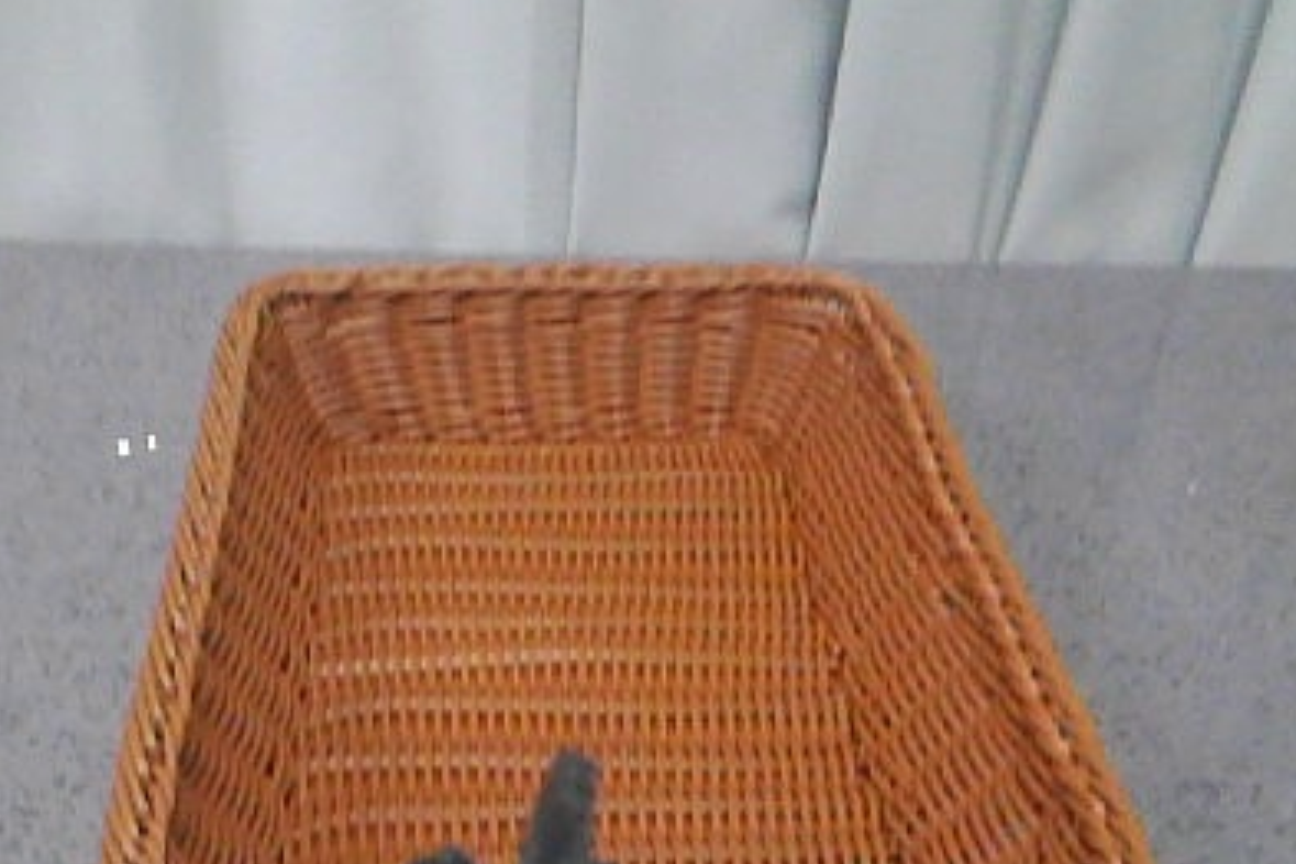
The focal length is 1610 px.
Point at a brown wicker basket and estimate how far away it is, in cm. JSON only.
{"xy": [651, 519], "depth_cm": 58.0}
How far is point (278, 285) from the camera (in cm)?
59.6
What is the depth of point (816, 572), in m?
0.55
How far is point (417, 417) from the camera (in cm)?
61.9
